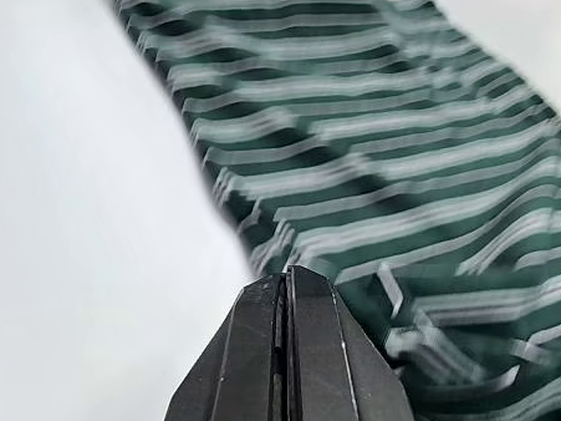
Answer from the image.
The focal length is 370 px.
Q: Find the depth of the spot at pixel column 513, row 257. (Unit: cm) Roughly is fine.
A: 21 cm.
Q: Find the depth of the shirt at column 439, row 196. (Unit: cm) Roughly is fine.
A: 24 cm.
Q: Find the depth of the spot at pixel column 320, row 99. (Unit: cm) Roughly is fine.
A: 28 cm.
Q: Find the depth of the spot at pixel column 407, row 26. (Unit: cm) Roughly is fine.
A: 39 cm.
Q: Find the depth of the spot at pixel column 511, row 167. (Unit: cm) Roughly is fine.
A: 29 cm.
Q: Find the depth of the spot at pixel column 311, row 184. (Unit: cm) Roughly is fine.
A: 21 cm.
